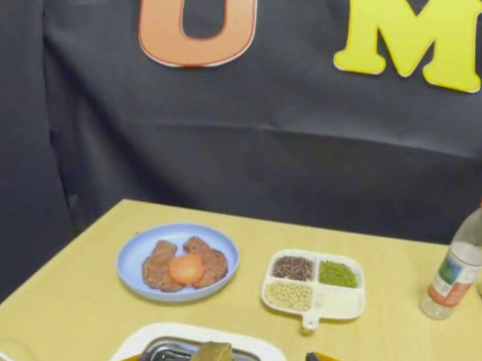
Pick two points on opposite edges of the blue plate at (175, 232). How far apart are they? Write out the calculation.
True span ≈ 20.9 cm
Edges: (116, 262), (238, 262)
Apparent span = 238 - 116 = 122 px
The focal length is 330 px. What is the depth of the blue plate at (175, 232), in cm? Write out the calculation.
Distance from the camera = focal length × true span / apparent span = 330 × 20.9 / 122 = 56.5 cm
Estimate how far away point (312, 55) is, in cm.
61.3
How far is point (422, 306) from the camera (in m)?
0.452
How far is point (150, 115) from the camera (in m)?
0.723
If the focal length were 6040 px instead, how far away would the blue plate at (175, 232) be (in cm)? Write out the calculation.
Distance from the camera = focal length × true span / apparent span = 6040 × 20.9 / 122 = 1034.7 cm
